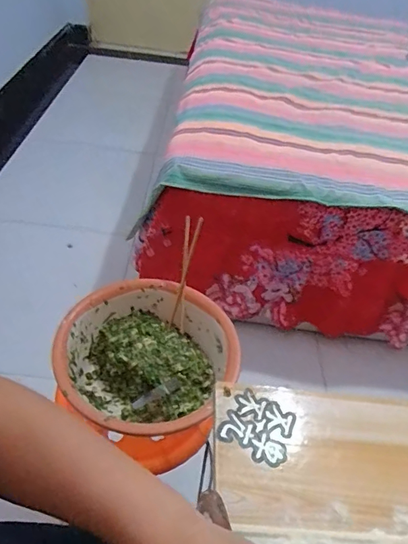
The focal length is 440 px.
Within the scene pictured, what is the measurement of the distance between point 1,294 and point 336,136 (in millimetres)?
1136

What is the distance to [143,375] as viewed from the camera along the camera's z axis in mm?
727

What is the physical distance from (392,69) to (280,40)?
16.89 inches

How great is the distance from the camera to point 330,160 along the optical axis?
3.428ft

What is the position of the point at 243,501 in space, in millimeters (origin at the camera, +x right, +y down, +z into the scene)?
(39, 225, 429)

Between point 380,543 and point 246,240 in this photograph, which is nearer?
point 380,543

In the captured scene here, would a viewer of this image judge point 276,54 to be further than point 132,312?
Yes

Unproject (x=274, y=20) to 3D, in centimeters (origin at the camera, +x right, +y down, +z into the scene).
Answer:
(29.4, -106.0, 185.0)

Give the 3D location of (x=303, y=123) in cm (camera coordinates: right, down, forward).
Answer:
(26.1, -39.1, 116.2)

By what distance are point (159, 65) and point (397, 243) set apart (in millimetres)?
2033

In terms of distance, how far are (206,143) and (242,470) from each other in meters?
0.76

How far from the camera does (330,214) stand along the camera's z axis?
3.291 ft

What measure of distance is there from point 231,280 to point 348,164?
397mm

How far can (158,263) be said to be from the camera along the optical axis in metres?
1.09

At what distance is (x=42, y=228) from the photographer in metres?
1.43

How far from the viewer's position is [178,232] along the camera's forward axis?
1037 millimetres

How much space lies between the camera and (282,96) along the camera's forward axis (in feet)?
4.24

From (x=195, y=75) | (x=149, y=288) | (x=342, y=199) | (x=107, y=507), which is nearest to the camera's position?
(x=107, y=507)

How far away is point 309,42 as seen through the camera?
67.34 inches

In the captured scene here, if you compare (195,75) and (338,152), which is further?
(195,75)

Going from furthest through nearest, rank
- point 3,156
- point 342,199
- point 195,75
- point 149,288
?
point 3,156 > point 195,75 > point 342,199 > point 149,288

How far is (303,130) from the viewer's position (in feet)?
3.69

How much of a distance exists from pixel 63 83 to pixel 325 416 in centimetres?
229.4
